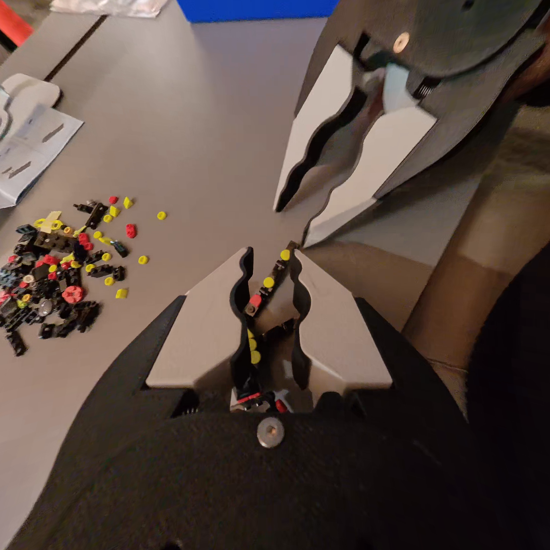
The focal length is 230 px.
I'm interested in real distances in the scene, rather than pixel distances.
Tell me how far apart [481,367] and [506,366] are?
12mm

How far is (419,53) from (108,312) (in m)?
0.270

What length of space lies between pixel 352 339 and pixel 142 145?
0.309 metres

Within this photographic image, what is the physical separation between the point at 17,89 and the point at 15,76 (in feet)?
0.142

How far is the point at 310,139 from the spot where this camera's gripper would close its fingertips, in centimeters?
7.4

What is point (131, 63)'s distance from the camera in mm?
320

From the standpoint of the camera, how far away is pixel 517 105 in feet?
0.571

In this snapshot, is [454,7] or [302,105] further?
[302,105]

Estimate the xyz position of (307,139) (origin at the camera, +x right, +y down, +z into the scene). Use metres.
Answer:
(0.020, -0.086, 0.146)

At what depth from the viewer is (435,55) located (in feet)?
0.311

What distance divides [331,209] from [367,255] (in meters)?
0.049

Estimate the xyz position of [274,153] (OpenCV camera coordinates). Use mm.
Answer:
(-1, -115, 217)

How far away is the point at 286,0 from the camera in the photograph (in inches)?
9.89

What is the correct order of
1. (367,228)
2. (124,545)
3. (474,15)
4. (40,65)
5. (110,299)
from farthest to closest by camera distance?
(40,65) > (110,299) > (367,228) > (474,15) > (124,545)

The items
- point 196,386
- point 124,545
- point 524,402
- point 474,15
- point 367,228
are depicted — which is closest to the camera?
point 124,545

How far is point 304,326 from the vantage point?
0.081m

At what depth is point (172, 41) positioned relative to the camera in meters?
0.313

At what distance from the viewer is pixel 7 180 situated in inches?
11.56

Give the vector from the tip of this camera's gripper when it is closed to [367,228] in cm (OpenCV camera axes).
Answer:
(7.0, -2.1, 2.3)

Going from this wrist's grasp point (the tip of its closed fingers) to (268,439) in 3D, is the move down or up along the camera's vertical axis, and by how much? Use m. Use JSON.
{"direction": "down", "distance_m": 0.051}

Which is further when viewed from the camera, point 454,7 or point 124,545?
point 454,7

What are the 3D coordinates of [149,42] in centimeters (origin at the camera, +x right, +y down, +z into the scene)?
(-17.6, -32.7, 32.4)

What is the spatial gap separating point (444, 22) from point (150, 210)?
0.788 ft

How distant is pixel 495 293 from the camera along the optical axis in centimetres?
14.6

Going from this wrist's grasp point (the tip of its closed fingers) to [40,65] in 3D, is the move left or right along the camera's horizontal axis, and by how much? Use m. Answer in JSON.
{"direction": "left", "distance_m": 0.387}

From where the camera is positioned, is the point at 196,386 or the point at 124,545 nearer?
the point at 124,545

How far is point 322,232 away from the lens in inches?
6.28
